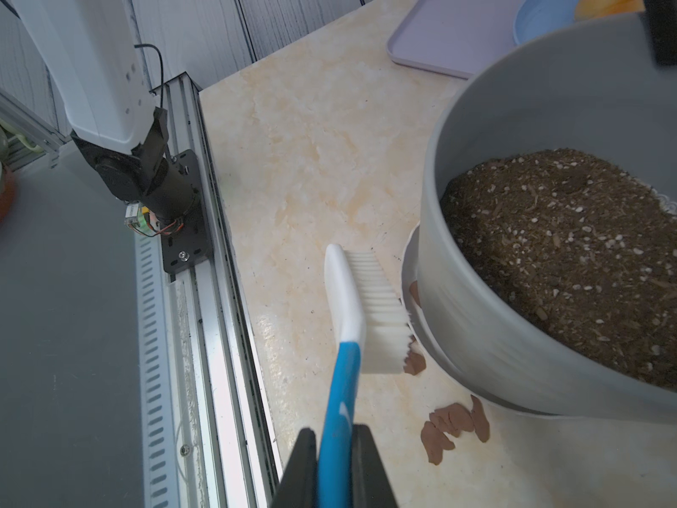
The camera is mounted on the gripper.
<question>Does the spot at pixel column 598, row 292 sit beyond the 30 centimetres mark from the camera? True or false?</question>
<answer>False</answer>
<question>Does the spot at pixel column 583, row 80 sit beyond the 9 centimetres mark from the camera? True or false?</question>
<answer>True</answer>
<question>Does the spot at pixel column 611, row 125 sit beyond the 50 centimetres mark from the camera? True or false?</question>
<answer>False</answer>
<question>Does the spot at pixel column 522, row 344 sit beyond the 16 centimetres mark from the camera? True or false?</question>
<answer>False</answer>
